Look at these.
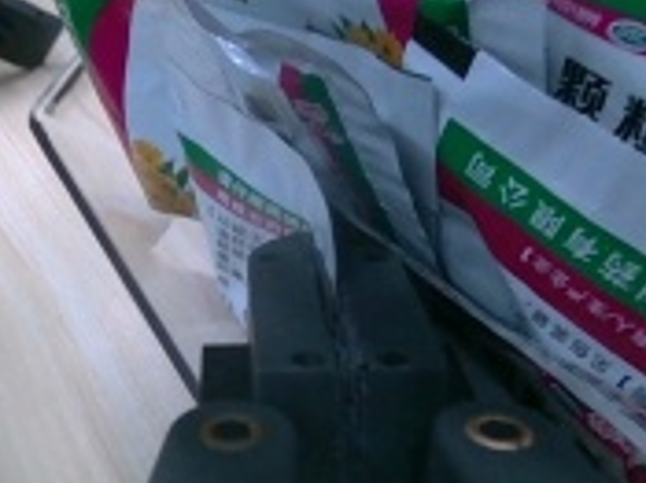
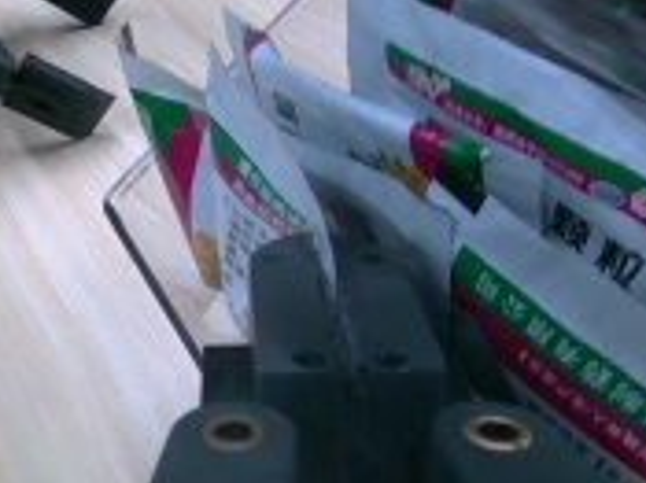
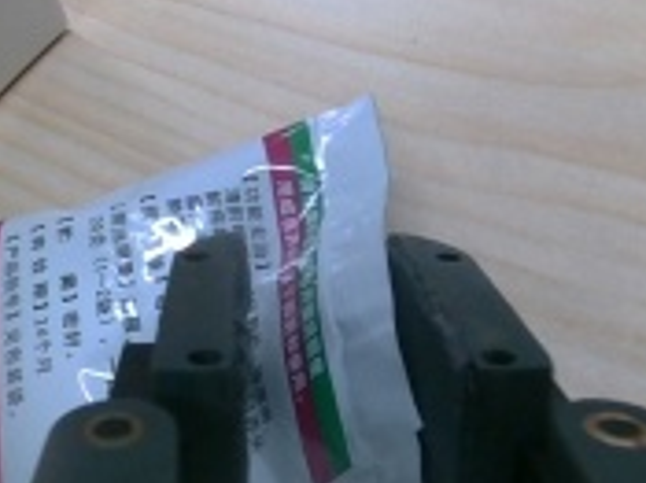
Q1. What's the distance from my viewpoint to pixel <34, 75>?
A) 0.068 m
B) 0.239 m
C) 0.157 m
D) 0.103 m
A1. C) 0.157 m

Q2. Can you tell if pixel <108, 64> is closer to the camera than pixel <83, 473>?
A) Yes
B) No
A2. B) No

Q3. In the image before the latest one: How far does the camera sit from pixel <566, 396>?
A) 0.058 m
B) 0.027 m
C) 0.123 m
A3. C) 0.123 m

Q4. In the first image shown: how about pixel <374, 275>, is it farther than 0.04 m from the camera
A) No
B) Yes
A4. B) Yes

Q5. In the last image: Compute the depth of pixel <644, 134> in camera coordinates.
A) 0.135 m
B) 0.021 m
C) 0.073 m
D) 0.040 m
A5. A) 0.135 m

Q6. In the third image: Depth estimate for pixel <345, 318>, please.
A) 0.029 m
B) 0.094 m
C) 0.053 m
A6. B) 0.094 m

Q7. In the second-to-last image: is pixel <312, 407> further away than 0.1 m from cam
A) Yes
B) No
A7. B) No

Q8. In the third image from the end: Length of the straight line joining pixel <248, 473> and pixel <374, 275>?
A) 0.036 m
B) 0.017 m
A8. A) 0.036 m

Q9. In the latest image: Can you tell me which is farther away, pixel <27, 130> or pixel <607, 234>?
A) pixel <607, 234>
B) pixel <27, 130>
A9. B) pixel <27, 130>

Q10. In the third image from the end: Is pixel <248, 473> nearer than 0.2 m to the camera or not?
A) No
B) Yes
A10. B) Yes

